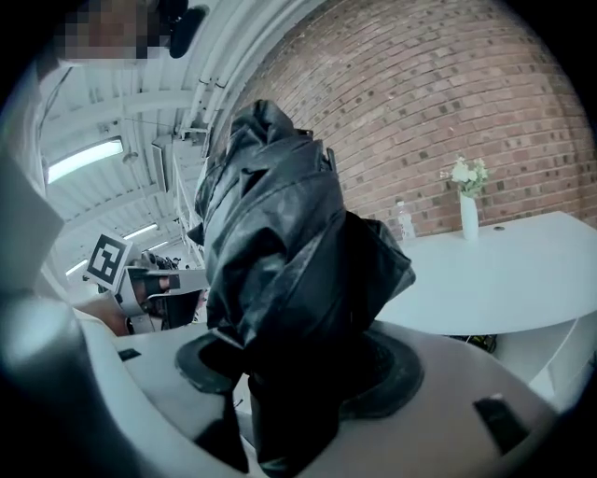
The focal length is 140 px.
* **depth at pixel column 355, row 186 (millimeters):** 749
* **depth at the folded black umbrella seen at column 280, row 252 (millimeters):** 69
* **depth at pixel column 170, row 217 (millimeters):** 3030
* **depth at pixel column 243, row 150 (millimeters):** 73
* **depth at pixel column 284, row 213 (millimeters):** 68
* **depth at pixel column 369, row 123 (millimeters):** 551
